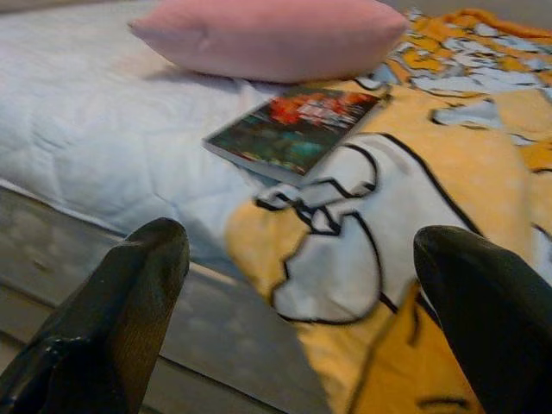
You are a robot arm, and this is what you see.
the book at (293, 128) to point (141, 185) dist (m) = 0.183
distance camera to point (416, 208) (m) = 0.283
line length point (416, 208) to point (337, 370) (m) = 0.146
point (66, 17) or the book at (293, 128) farther away = point (66, 17)
